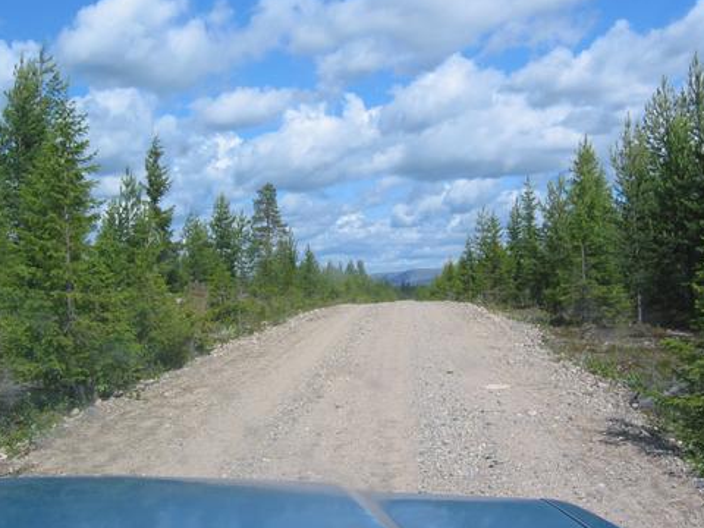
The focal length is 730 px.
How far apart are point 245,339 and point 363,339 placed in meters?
4.41

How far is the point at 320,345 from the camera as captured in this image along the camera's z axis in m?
22.5

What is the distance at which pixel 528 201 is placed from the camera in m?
52.3

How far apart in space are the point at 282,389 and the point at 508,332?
12335mm

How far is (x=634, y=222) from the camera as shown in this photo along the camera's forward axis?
114 ft

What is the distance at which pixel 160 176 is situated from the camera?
121 feet

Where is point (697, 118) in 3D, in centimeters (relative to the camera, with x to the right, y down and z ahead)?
(1506, -636, 3127)

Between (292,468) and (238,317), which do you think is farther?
(238,317)

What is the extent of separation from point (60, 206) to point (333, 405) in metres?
6.69

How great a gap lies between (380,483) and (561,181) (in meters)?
38.3

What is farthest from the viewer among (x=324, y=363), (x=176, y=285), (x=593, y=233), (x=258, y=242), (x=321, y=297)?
(x=321, y=297)

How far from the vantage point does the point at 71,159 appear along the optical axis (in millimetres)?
14964

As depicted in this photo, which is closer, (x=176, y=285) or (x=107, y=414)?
(x=107, y=414)

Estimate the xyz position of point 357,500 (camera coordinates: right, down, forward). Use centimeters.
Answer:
(2, 107, 330)

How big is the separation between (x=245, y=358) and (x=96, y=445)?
9.26m

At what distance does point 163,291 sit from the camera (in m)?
19.3

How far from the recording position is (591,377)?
15.7m

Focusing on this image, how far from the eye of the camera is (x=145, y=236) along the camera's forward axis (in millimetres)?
27118

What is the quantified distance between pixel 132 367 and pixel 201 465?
19.7 feet

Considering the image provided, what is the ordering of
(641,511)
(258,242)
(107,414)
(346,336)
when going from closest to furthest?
(641,511) < (107,414) < (346,336) < (258,242)

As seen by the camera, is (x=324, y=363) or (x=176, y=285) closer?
(x=324, y=363)

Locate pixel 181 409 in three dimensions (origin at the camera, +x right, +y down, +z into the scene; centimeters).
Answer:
(-316, 270, 1364)

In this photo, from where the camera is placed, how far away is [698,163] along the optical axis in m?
28.4
